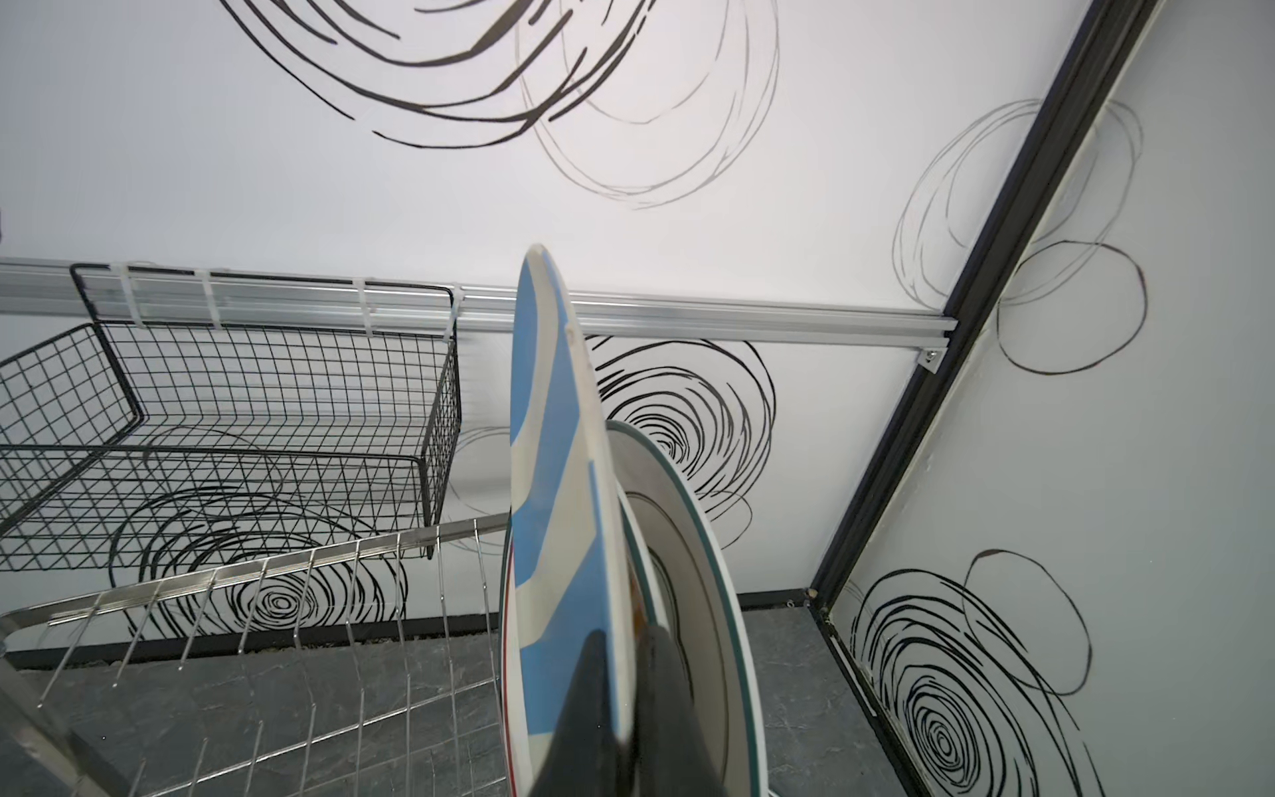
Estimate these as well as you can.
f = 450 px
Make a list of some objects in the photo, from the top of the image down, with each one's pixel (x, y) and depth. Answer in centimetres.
metal rail: [797, 332]; 46.4 cm
white plate: [704, 616]; 14.5 cm

